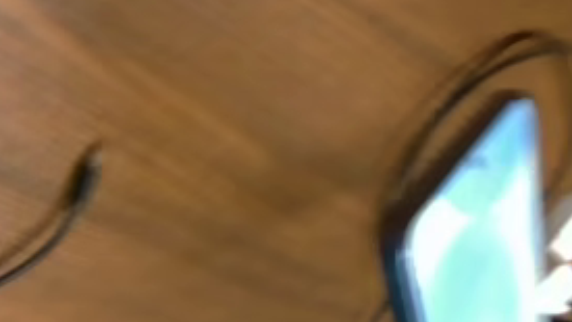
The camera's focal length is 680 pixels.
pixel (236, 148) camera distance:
386 millimeters
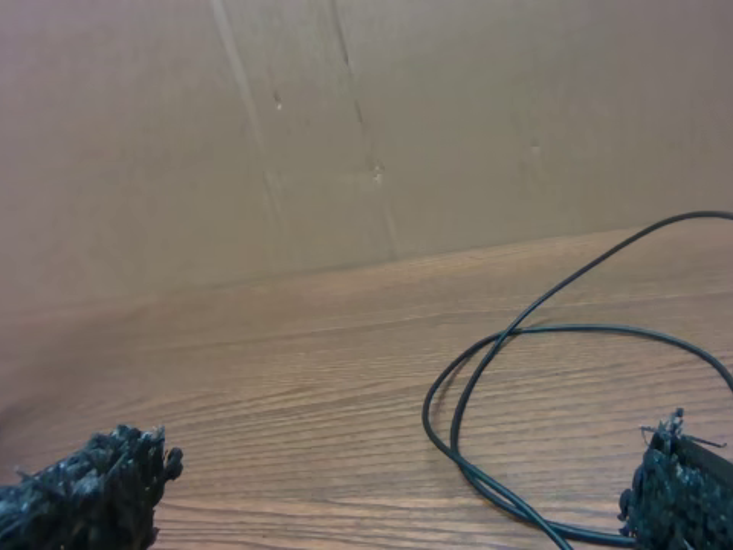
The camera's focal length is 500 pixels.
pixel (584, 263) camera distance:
519 millimeters
